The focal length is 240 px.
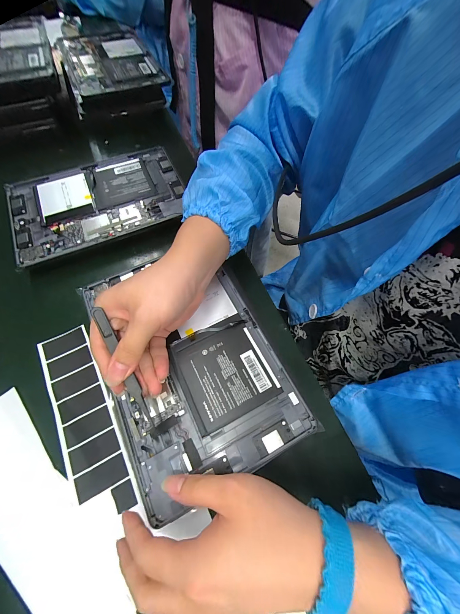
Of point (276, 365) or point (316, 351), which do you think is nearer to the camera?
point (276, 365)

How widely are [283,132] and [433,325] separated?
240 mm

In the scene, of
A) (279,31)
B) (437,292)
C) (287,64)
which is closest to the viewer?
(437,292)

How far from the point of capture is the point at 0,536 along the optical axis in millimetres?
223

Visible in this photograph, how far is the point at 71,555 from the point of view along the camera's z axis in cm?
22.3

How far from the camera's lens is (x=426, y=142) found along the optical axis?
0.499 ft

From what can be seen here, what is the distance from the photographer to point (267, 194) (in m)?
0.29

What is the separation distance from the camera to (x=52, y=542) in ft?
0.74

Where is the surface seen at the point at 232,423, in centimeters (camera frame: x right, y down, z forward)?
(0.3, 11.3, 23.3)

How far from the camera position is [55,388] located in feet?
0.93

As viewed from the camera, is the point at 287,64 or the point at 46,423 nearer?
the point at 287,64

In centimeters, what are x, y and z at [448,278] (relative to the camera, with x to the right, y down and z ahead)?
(15.6, -2.0, 17.0)

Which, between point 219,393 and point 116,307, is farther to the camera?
point 219,393

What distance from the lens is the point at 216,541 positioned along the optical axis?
14.8 centimetres

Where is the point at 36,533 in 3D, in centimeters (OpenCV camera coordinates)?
(-18.3, 21.5, 22.7)

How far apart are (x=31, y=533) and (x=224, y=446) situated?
0.20m

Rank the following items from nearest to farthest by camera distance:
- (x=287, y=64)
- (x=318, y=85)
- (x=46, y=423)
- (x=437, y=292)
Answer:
(x=437, y=292) → (x=318, y=85) → (x=287, y=64) → (x=46, y=423)

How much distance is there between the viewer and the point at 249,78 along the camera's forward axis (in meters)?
0.39

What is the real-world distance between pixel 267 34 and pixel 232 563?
1.906ft

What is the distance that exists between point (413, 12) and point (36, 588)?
50.7 cm

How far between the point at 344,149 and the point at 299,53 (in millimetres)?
103

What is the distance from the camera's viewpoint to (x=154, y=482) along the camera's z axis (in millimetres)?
211

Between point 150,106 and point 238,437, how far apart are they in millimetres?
611
